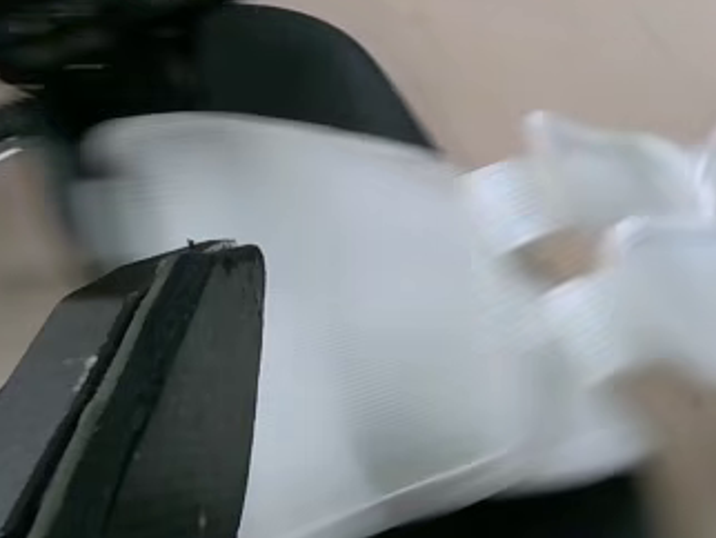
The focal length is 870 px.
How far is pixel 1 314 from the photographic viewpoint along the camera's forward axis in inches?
9.26

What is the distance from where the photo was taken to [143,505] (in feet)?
0.219

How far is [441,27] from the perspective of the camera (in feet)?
1.177

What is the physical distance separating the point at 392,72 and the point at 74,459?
284mm

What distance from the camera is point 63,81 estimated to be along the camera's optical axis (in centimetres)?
21.0

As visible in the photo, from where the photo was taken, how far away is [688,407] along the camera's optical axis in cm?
21.2

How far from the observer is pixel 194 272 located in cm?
8.3

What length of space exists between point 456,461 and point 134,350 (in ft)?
0.341

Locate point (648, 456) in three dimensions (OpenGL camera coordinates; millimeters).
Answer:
(68, -44, -202)

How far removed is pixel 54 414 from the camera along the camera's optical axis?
2.59 inches

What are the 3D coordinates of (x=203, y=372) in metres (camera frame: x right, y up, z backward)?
(-0.013, -0.009, -0.079)

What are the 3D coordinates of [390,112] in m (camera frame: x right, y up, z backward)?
(0.011, 0.053, -0.292)

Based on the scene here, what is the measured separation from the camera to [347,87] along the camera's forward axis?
0.295 meters

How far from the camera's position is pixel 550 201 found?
0.226m
